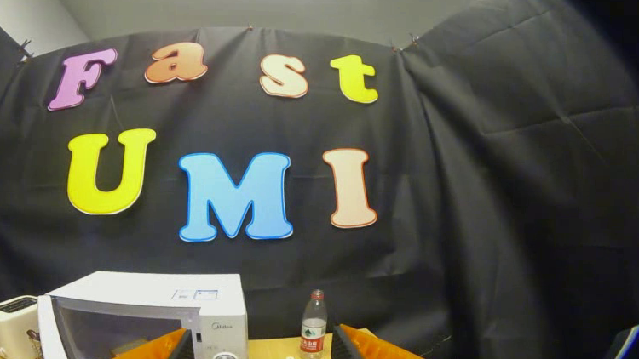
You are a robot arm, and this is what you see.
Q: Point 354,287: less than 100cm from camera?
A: yes
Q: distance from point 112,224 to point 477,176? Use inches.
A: 47.7in
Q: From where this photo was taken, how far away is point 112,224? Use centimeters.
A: 63.7cm
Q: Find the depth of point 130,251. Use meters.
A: 0.639m
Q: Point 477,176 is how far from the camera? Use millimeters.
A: 843mm
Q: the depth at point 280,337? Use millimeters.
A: 709mm
